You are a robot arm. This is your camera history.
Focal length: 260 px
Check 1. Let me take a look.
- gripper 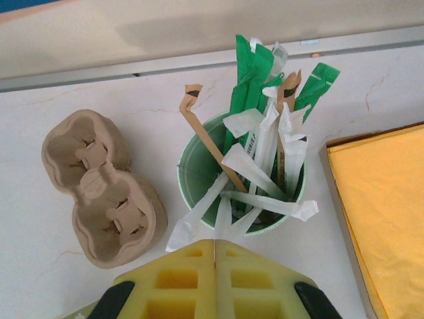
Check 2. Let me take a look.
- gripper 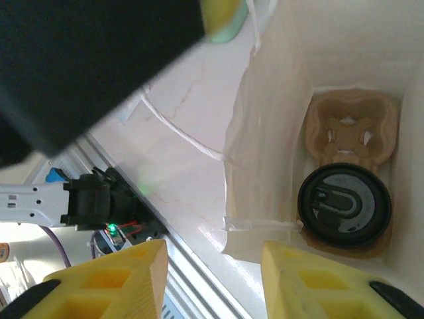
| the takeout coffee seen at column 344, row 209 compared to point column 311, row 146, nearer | The takeout coffee seen at column 344, row 209. |
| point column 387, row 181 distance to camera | 0.32 m. |
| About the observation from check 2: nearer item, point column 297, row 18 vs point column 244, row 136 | Point column 244, row 136. |
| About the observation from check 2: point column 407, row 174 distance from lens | 0.26 m. |
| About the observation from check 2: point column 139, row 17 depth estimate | 0.03 m. |
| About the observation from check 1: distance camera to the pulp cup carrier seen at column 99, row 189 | 0.33 m. |
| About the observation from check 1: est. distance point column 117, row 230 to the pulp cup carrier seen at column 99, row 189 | 0.07 m. |
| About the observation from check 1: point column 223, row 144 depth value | 0.24 m. |
